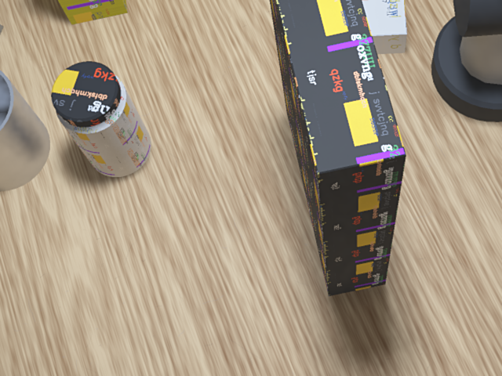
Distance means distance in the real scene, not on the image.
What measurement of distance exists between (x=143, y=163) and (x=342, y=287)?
234mm

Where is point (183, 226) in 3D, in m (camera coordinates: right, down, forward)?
(-0.065, 0.037, 0.784)

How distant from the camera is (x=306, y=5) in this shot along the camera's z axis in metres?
0.518

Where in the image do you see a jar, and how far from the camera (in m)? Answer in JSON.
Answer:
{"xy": [101, 118], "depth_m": 0.701}

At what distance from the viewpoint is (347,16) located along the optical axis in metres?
0.512

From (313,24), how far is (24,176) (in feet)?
1.334

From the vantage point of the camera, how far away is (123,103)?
718 millimetres

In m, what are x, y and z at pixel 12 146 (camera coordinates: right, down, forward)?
(-0.223, -0.038, 0.760)

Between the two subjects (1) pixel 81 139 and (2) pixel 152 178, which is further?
(2) pixel 152 178

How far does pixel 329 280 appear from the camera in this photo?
0.694 meters

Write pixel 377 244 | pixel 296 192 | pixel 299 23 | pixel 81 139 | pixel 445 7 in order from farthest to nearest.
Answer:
pixel 445 7, pixel 296 192, pixel 81 139, pixel 377 244, pixel 299 23

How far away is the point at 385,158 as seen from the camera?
0.474m

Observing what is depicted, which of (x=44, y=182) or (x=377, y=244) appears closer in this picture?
(x=377, y=244)

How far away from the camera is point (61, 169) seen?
82.2 cm

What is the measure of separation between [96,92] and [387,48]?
0.985 ft

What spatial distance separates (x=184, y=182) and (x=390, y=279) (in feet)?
0.721

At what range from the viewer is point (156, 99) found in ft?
2.755

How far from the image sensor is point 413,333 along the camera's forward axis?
0.722 metres
